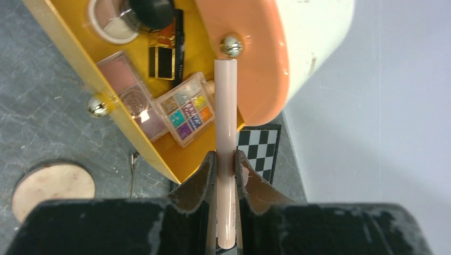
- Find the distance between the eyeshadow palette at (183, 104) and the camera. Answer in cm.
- 28.1cm
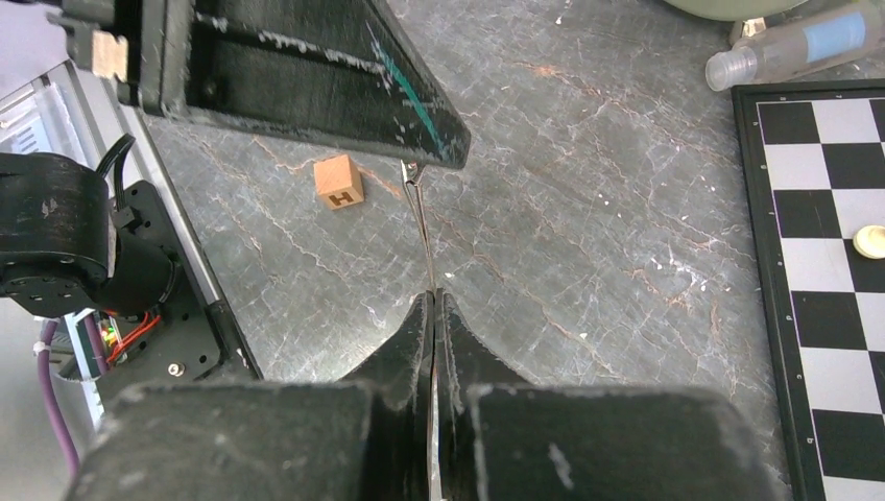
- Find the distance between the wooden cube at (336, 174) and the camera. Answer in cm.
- 35.6cm
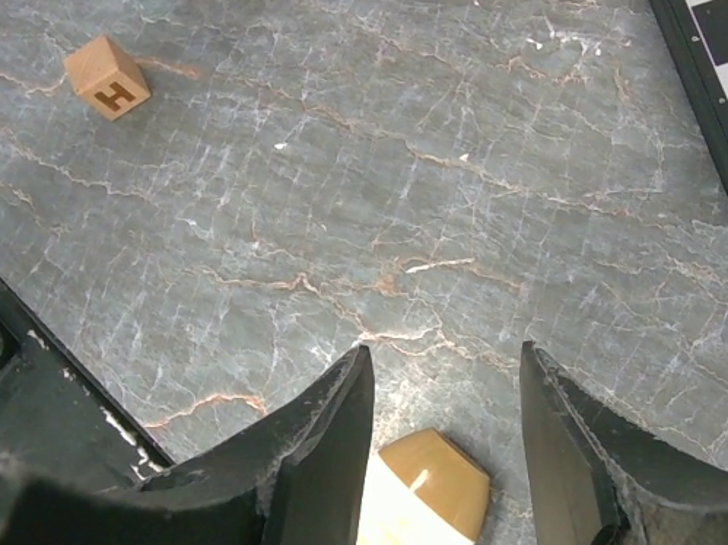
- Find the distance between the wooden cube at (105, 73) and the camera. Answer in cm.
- 35.4cm
